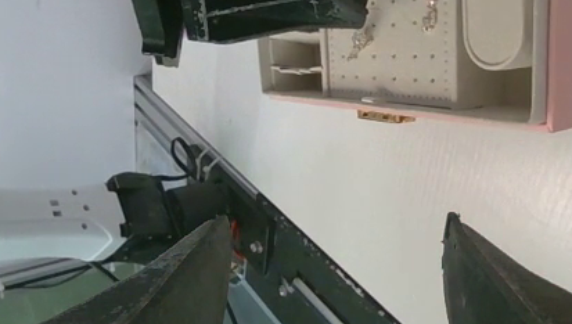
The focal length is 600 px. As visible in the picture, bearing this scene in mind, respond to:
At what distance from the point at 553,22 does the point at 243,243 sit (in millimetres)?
486

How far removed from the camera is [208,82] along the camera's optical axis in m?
0.692

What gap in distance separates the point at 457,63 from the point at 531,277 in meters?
0.185

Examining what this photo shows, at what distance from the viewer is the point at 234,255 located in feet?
2.254

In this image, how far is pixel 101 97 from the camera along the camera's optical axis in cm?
88.8

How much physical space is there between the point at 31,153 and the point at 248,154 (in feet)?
1.292

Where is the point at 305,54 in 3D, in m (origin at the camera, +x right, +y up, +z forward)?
(0.014, 0.073, 0.405)

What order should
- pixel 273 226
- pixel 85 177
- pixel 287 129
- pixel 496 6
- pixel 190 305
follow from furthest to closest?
pixel 85 177 → pixel 273 226 → pixel 287 129 → pixel 496 6 → pixel 190 305

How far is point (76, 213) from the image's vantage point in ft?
1.839

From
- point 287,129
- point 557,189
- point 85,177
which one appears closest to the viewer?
point 557,189

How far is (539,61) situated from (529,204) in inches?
5.42

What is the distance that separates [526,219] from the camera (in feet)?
1.126

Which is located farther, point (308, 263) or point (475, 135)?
point (308, 263)

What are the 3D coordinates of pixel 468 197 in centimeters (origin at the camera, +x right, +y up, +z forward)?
(11.9, -2.3, 38.0)

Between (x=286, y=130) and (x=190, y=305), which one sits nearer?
(x=190, y=305)

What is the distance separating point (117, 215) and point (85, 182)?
37.7 cm

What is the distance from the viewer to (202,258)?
119mm

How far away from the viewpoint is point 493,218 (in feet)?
1.196

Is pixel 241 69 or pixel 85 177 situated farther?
pixel 85 177

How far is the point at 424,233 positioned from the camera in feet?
1.387

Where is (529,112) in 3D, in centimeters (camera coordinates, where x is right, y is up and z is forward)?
(10.5, 2.1, 24.8)

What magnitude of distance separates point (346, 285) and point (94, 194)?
0.840 feet

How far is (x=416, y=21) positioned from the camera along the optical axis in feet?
0.953
